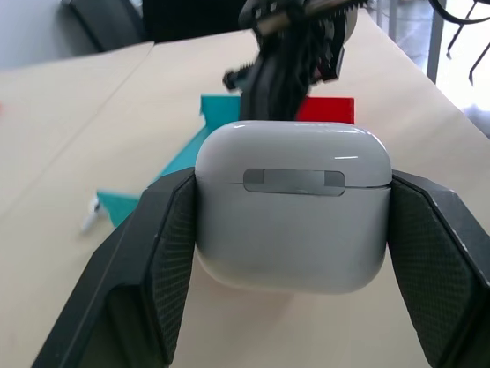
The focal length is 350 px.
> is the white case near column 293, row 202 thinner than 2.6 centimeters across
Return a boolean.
false
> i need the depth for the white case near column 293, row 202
8.7 centimeters
